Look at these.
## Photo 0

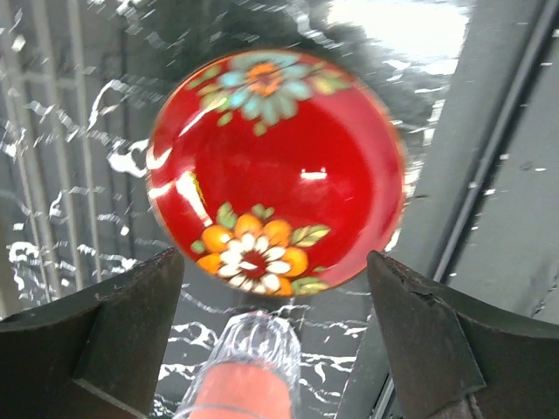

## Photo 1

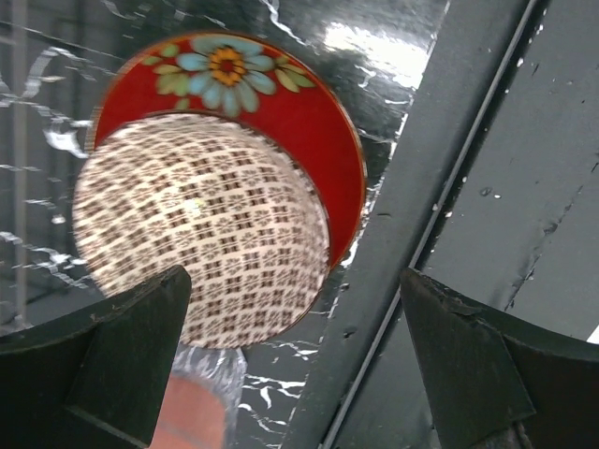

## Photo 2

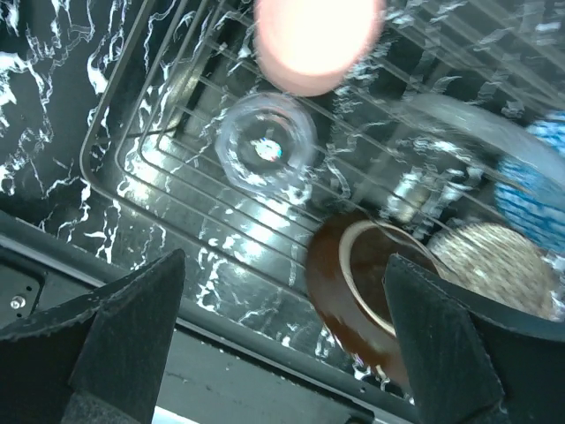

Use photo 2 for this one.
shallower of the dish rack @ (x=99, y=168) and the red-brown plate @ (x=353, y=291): red-brown plate
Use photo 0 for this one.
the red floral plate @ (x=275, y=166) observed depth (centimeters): 21.2
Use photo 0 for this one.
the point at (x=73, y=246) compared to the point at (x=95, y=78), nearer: point at (x=95, y=78)
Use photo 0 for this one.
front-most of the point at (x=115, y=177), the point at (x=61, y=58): point at (x=61, y=58)
